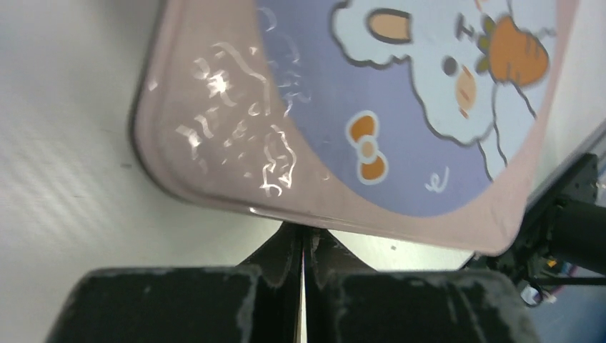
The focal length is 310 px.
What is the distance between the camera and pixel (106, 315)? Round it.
around 3 cm
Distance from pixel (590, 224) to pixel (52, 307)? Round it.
around 39 cm
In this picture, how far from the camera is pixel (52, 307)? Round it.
around 12 cm
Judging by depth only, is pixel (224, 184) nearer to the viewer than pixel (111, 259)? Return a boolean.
true
